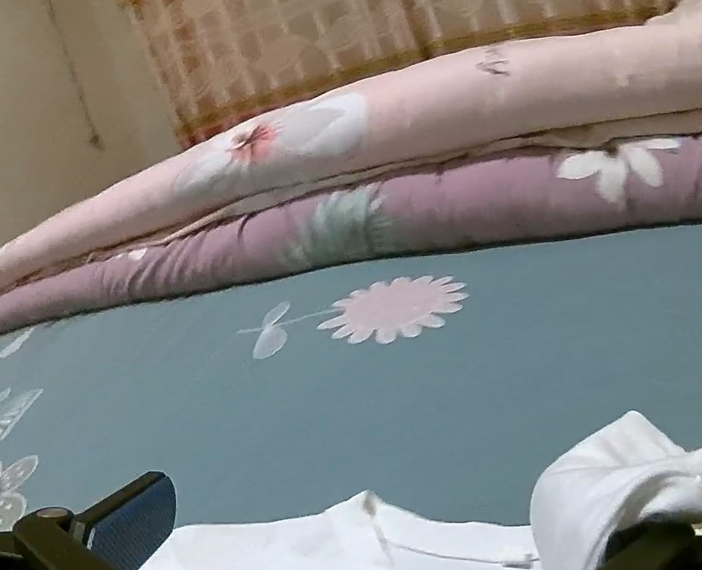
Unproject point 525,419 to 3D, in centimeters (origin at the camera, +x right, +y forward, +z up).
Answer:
(11.6, 35.4, -8.7)

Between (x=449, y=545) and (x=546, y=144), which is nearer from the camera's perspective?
(x=449, y=545)

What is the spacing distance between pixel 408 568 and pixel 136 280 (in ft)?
2.359

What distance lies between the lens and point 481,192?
2.082 ft

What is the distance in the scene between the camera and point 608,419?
32.6 cm

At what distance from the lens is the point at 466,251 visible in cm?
66.3

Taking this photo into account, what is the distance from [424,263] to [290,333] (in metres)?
0.185

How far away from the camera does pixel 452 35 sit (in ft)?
6.517

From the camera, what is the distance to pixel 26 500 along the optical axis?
0.434m

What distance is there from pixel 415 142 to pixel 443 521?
1.545ft

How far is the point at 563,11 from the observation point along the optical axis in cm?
182.1

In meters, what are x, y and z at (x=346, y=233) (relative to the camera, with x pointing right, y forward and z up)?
(-0.006, 0.712, 0.065)

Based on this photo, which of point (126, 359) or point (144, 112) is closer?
point (126, 359)

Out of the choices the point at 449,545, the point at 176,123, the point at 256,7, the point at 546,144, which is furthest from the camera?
the point at 176,123

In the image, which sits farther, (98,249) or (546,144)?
(98,249)

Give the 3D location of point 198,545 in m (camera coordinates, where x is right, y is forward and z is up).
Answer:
(-0.096, 0.317, -0.160)

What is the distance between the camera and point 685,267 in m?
0.465

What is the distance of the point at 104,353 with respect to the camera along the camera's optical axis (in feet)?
2.369

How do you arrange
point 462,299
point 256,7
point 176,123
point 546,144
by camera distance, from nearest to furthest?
point 462,299, point 546,144, point 256,7, point 176,123

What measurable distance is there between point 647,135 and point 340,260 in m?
0.413

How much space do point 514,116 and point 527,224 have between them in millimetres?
125

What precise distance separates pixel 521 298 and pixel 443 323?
79mm

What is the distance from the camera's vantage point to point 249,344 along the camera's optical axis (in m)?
0.594
